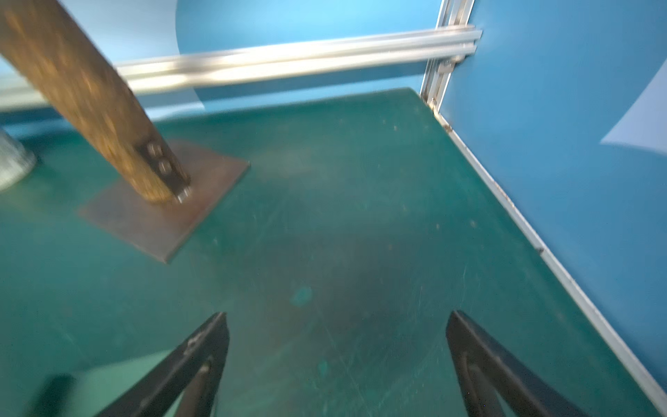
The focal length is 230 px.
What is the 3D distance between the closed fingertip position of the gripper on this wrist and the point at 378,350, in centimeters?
12.9

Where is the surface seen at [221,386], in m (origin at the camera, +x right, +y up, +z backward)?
(-0.088, -0.140, -0.182)

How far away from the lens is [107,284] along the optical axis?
230 millimetres

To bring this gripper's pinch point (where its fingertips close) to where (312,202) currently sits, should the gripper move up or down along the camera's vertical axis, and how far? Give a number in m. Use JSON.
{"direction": "up", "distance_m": 0.042}

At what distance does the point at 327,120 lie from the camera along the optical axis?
0.40 meters

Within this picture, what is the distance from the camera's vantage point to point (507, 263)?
0.24 meters

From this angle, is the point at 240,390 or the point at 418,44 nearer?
the point at 240,390

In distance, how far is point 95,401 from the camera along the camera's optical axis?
0.18m

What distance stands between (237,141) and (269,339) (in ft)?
0.90

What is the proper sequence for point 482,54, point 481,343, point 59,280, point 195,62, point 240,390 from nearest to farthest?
point 481,343 < point 240,390 < point 59,280 < point 195,62 < point 482,54

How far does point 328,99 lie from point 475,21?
26.2 centimetres

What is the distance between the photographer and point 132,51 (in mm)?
352

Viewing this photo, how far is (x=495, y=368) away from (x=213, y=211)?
0.29 m

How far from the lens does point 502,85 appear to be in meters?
0.34

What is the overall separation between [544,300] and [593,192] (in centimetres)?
11.9

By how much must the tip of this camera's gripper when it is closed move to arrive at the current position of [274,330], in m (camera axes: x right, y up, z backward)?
(-0.058, -0.061, -0.111)

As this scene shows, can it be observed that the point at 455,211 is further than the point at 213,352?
Yes

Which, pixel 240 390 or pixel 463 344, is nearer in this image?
pixel 463 344

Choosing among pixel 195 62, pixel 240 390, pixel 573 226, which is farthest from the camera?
pixel 195 62

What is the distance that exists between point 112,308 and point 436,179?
376mm

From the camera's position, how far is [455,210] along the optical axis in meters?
0.28

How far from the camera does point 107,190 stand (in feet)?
0.99

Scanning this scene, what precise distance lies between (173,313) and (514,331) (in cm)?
30.7

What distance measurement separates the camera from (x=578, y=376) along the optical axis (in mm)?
186

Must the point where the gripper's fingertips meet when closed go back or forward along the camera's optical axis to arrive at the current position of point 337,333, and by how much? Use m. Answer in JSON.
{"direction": "forward", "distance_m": 0.109}

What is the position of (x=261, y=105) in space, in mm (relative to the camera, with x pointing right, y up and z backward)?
(-134, 154, -432)

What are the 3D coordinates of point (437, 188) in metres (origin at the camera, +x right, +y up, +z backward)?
(0.136, 0.008, -0.304)
